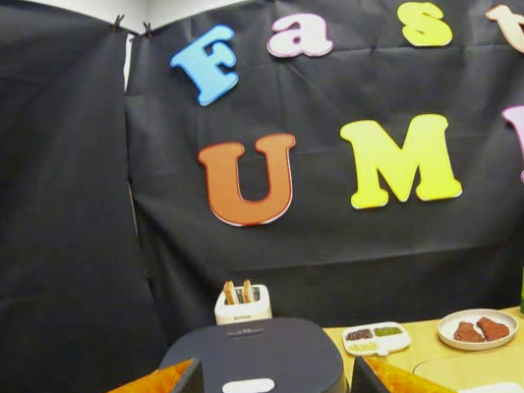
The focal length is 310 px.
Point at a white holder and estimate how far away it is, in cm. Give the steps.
Pixel: (229, 311)
Edges: (214, 307), (270, 300)
Size in the image = sqrt((270 - 214)^2 + (307 - 300)^2) = 56 px
True size ≈ 11.7 cm
Distance from the camera = focal length * true size / size in the image = 310 * 11.7 / 56 = 64.8 cm
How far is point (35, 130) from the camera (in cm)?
64.7
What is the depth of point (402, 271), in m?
0.867
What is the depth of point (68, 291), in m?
0.738
